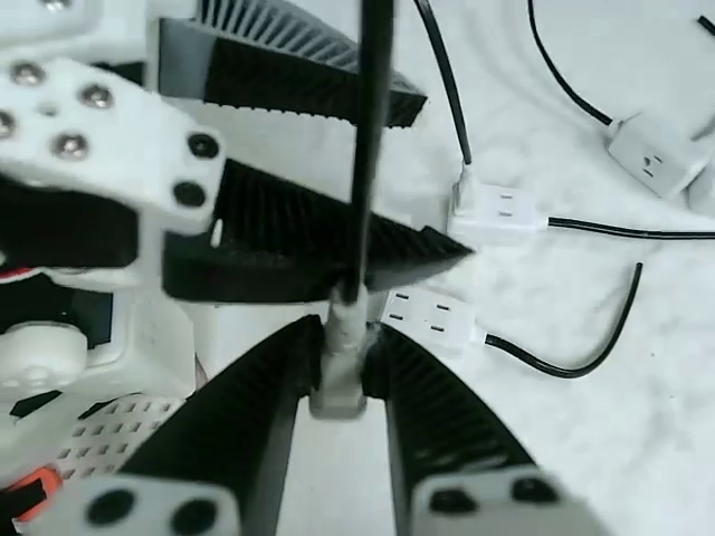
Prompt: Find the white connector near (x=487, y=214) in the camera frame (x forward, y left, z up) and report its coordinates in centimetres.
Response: (29.5, -7.0, 3.1)

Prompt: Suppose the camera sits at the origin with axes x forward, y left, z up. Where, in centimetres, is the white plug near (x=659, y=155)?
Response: (29.9, -17.2, 6.7)

